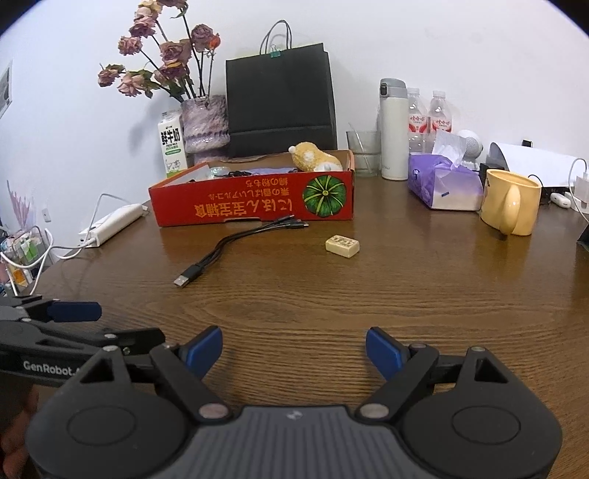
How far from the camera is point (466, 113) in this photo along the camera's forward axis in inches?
20.84

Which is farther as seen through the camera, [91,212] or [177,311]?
[91,212]

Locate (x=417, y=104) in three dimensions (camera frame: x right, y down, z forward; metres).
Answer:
(0.294, -0.391, 0.537)

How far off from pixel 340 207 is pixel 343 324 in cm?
20.3

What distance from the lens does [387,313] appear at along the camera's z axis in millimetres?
202

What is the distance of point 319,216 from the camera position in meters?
0.371

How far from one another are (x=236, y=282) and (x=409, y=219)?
0.253m

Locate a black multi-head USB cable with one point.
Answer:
(219, 247)

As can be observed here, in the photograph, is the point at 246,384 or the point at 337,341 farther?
the point at 337,341

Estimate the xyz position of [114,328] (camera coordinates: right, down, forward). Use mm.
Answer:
(-169, 58, 208)

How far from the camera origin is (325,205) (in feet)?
1.183

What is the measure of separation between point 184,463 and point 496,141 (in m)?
0.843

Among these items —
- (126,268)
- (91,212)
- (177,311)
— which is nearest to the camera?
(177,311)

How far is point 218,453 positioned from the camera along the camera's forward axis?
0.138ft

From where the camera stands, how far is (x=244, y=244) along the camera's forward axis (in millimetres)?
331

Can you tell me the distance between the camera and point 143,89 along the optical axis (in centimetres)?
49.9

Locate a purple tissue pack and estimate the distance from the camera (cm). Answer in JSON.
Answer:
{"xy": [444, 184], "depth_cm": 36.1}

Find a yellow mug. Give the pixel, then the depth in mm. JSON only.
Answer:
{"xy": [510, 201], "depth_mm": 256}

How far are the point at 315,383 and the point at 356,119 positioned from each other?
0.656 metres

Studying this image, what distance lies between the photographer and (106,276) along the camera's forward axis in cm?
29.6

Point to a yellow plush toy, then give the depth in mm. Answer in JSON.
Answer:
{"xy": [313, 157], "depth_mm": 477}

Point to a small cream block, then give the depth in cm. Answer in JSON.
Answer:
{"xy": [342, 246], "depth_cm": 27.9}

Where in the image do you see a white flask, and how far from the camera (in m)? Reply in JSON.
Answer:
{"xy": [394, 129], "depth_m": 0.499}
